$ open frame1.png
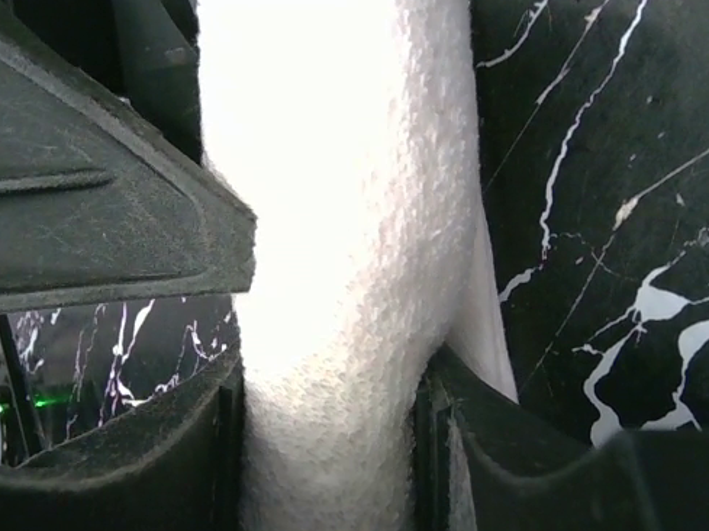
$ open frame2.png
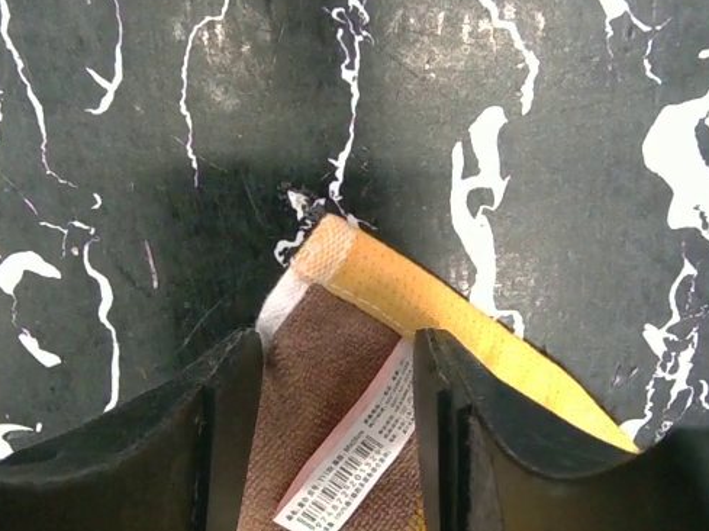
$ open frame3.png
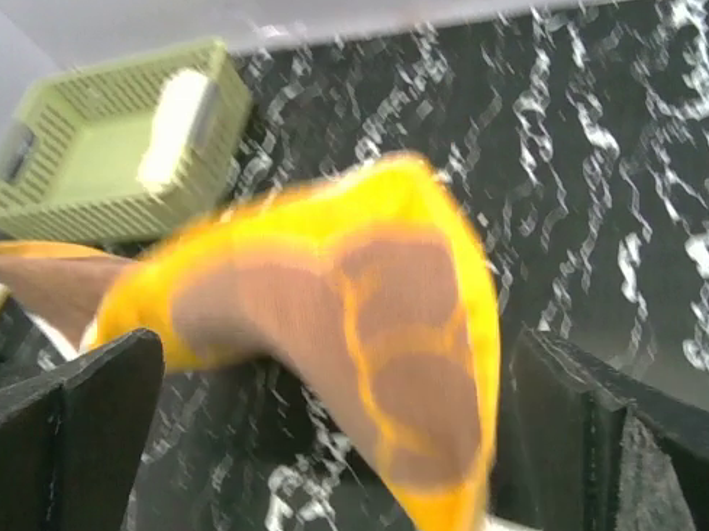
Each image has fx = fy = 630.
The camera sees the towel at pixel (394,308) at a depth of 26.8 cm.
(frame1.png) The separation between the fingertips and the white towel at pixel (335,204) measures 5.0 cm.
